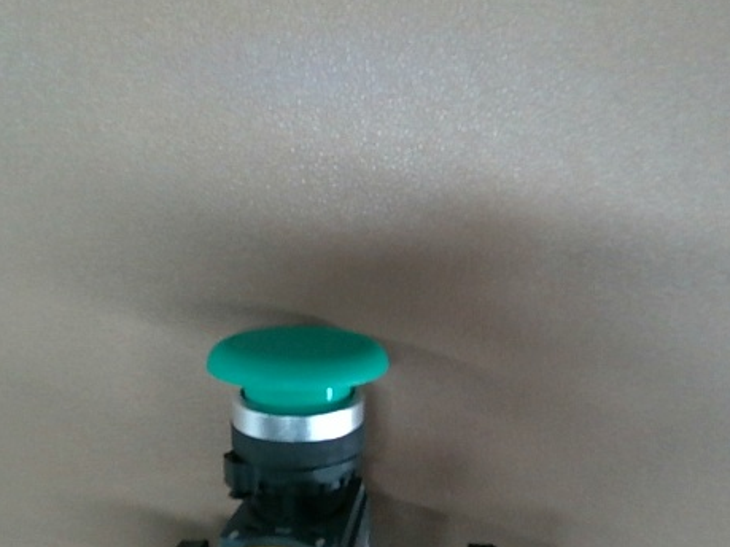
(1) How much distance separates the camera from the green cap located at (291, 369)?
Solution: 5 inches
